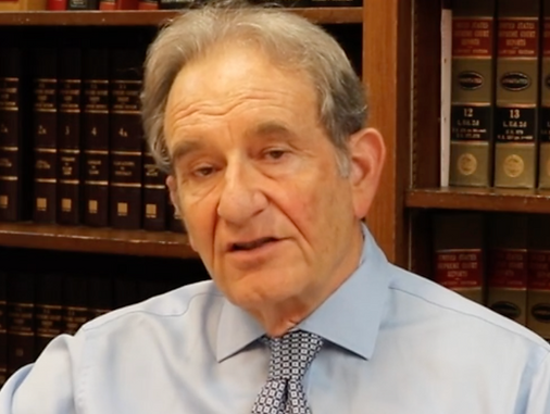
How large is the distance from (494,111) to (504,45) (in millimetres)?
104

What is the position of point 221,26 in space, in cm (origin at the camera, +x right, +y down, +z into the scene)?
(-6, -21, 161)

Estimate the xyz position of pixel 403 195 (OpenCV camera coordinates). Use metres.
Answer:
(0.20, -0.02, 2.10)

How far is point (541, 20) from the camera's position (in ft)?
6.90

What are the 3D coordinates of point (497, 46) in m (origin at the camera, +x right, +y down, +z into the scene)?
(0.35, -0.25, 2.13)

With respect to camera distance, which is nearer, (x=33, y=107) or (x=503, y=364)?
(x=503, y=364)

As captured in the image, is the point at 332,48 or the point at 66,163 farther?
the point at 66,163

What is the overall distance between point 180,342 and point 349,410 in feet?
0.79

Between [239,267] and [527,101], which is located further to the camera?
[527,101]

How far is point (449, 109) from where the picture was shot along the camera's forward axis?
85.3 inches

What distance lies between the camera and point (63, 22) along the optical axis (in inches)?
90.2

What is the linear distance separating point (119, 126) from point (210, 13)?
31.6 inches

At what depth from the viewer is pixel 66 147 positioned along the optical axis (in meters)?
2.46

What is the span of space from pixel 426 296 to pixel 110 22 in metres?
0.86

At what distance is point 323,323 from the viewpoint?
1597 millimetres

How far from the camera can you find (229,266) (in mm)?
1567

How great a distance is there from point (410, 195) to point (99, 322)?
581 mm

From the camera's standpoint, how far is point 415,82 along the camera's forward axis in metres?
2.11

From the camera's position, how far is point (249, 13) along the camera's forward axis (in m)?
1.63

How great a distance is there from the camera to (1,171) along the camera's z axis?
8.25 feet

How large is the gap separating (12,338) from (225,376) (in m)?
1.01
